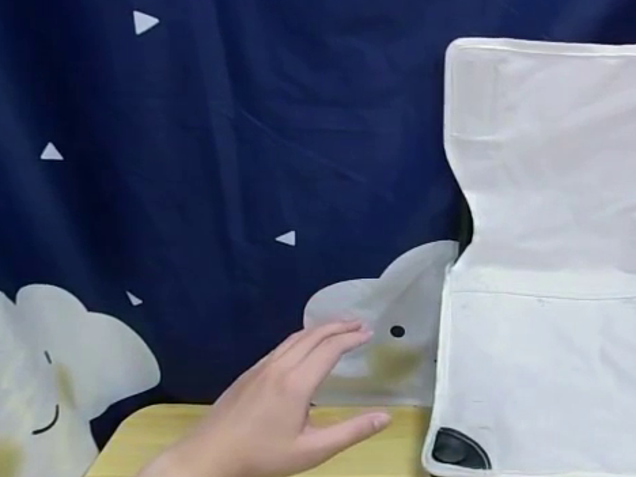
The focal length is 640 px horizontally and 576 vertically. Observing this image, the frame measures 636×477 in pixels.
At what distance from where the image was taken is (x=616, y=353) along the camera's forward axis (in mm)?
563

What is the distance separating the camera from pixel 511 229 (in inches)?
25.51

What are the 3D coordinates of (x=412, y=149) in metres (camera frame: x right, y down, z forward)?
(0.102, -0.107, 0.693)

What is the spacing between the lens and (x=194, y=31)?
2.243 ft

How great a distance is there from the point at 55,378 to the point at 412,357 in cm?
41.6

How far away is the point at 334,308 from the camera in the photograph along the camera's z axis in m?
0.788

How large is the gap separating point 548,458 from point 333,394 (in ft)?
1.390

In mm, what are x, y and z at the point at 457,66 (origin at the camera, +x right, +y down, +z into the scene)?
(127, -175, 586)

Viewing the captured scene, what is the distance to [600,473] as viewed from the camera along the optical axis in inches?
16.74

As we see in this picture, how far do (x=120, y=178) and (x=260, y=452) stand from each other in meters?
0.447

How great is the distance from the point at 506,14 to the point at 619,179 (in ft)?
0.680

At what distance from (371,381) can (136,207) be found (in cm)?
36.3

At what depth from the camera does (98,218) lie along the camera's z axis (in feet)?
2.656

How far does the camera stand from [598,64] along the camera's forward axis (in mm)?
558

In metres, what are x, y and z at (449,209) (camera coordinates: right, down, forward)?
(0.148, -0.038, 0.715)

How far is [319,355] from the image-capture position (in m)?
0.470

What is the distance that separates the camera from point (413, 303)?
30.77 inches
